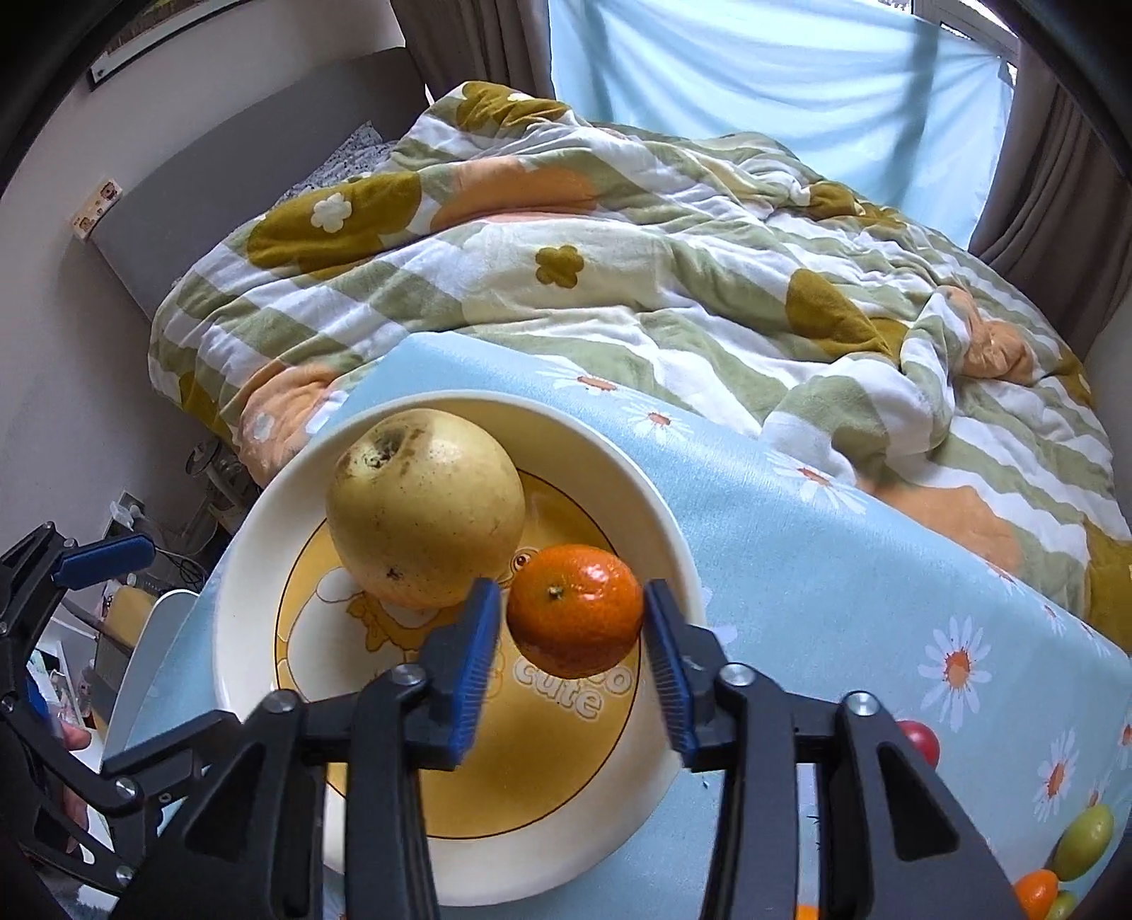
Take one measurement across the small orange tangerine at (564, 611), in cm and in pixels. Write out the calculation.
Physical span ~ 3.3 cm
Opposite edges: (506, 611), (643, 611)
Apparent span = 643 - 506 = 137 px
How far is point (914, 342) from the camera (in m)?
0.386
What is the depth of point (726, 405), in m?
0.391
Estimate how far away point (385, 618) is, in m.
0.164
